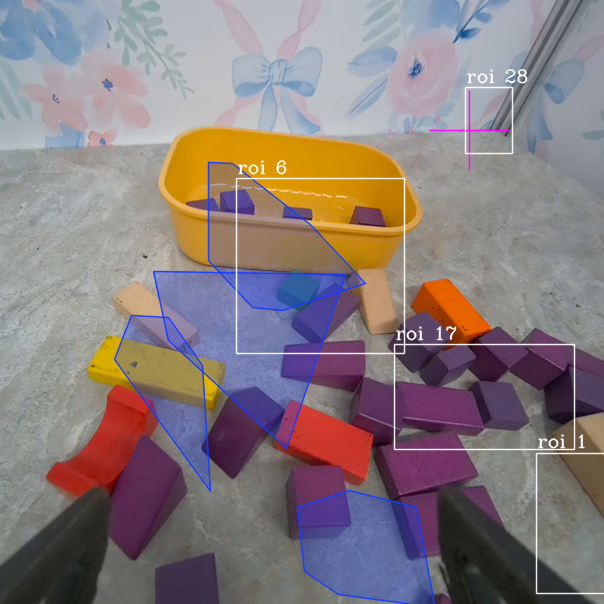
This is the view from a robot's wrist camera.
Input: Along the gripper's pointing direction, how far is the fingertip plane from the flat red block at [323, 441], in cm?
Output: 9.6 cm along the approach axis.
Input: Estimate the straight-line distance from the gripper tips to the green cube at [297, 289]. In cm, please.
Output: I'd put it at 22.0 cm.
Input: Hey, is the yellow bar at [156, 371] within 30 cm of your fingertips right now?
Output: Yes.
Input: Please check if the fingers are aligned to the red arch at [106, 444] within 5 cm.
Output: No.
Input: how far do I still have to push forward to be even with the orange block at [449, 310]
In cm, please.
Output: 19.3 cm along the approach axis.
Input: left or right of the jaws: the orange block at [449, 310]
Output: Right, no doubt.
